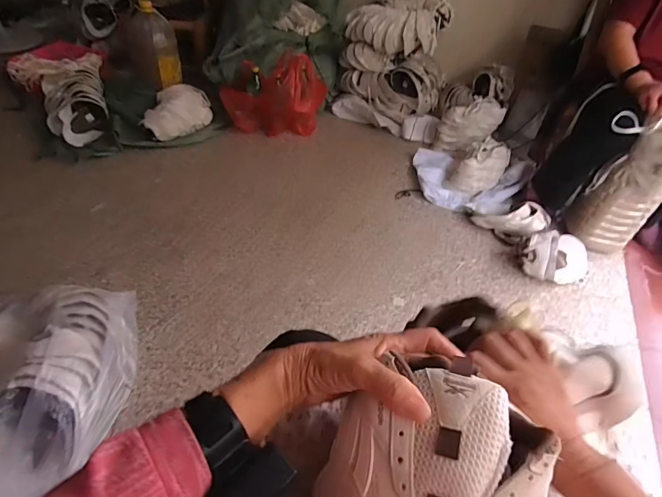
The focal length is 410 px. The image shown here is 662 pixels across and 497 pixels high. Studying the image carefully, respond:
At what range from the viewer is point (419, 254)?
4.167ft

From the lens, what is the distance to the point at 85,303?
814 mm

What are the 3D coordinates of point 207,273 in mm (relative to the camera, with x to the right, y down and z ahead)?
(-333, 68, 1108)

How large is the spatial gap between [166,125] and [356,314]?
1.011m

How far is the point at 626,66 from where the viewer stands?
4.000 feet

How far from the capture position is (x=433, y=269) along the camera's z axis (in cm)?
122.2

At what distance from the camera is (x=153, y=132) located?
1.474m

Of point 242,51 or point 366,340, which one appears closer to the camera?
point 366,340

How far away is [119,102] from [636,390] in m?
1.737

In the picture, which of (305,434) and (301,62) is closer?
(305,434)

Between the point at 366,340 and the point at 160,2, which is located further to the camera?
the point at 160,2

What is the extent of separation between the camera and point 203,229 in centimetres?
123.4

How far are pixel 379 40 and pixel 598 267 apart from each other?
119.9 cm

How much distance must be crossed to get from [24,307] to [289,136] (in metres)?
1.166

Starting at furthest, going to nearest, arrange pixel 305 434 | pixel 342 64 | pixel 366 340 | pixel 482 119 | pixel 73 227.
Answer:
pixel 342 64
pixel 482 119
pixel 73 227
pixel 305 434
pixel 366 340

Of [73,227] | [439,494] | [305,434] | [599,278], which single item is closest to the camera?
[439,494]

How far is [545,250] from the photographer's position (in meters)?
1.157

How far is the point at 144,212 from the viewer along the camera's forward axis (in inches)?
49.23

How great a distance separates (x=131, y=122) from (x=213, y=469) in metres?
1.492

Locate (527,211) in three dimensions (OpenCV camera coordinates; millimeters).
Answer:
(633, -119, 1325)

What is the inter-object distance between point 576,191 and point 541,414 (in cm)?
125.0

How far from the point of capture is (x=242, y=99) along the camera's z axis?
162.9 centimetres

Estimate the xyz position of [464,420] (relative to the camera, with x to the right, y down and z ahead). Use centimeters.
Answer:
(9.2, 11.8, 28.4)
